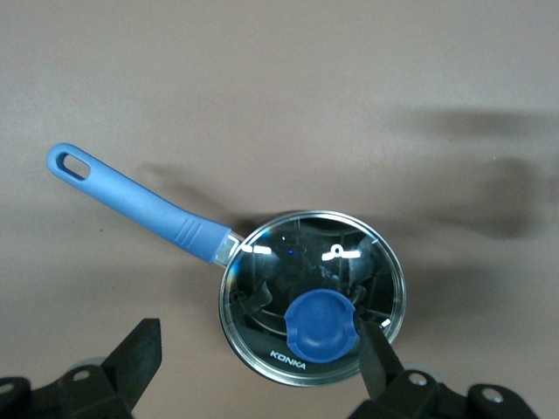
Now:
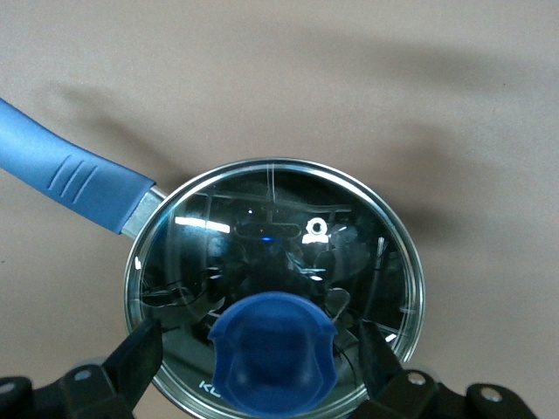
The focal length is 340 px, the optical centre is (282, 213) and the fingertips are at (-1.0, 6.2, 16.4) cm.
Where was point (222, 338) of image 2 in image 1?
[292, 317]
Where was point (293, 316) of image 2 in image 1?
[330, 303]
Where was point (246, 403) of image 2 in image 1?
[306, 354]
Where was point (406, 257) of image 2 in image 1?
[391, 267]
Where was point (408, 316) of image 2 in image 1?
[396, 304]
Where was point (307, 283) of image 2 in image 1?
[334, 284]
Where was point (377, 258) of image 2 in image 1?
[373, 268]
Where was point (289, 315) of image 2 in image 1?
[328, 302]
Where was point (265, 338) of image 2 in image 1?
[315, 316]
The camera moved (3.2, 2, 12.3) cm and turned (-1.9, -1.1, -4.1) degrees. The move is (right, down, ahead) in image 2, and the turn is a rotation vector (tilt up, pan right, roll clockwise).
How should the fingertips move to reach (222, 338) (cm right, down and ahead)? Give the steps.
Same point in image 1: (292, 317)
Lens distortion: small
With the camera's turn undone = (292, 317) rotated by (1.9, 1.1, 4.1) degrees = (291, 306)
Disparity in x = 291 - 222 = 69 px
Pixels from centre = 291 - 282 = 9 px
Depth = (focal length × move right - pixels from centre × move ahead) / disparity = (340 × 3.2 - 9 × 12.3) / 69 = (1088 - 110.7) / 69 = 977.3 / 69 = 14.2 cm
Right of the camera = (x - centre x) × depth / focal length = (222 - 282) × 14.2 / 340 = -2.5 cm
Down from the camera = (y - centre y) × depth / focal length = (338 - 213) × 14.2 / 340 = 5.2 cm
From the fingertips = (right, down, depth) - fingertips = (-2.5, 5.2, 14.2) - (-1.0, 6.2, 16.4) = (-1.5, -1.0, -2.2) cm
Between the fingers? maybe
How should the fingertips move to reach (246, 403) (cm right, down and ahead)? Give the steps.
Same point in image 1: (306, 354)
Lens distortion: small
With the camera's turn undone = (306, 354) rotated by (1.9, 1.1, 4.1) degrees = (303, 343)
Disparity in y = 343 - 403 = -60 px
Pixels from centre = 343 - 213 = 130 px
Depth = (focal length × move down - pixels from centre × move ahead) / disparity = (340 × 2 - 130 × 12.3) / (-60) = (680 - 1599) / (-60) = -919 / (-60) = 15.3 cm
Right of the camera ≈ -1.6 cm
Down from the camera ≈ 8.7 cm
From the fingertips = (right, down, depth) - fingertips = (-1.6, 8.7, 15.3) - (-1.0, 6.2, 16.4) = (-0.6, 2.5, -1.1) cm
Between the fingers? no
